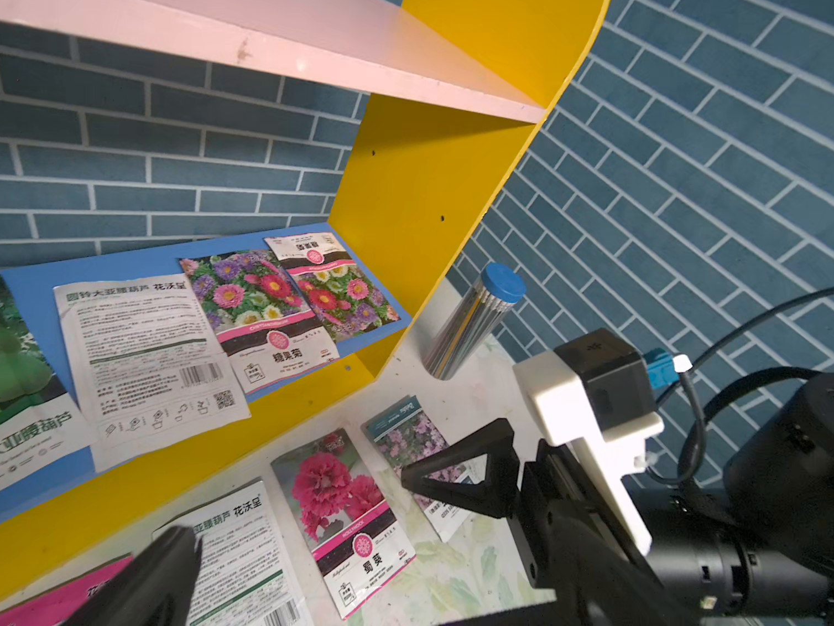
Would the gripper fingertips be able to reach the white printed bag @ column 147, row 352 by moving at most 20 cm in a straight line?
no
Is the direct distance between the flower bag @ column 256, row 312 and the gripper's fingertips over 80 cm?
no
